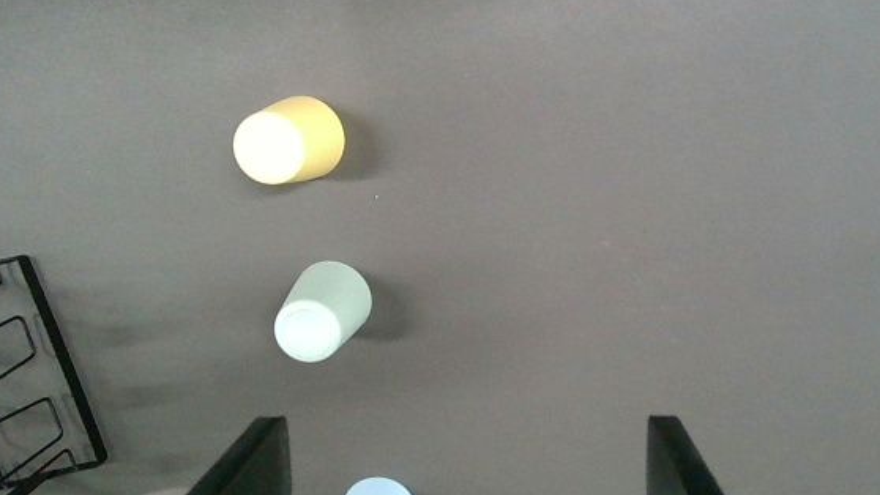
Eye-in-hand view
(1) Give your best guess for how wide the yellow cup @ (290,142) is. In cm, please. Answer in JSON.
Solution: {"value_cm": 6.7}
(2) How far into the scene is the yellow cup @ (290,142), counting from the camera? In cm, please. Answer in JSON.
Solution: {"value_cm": 47.6}
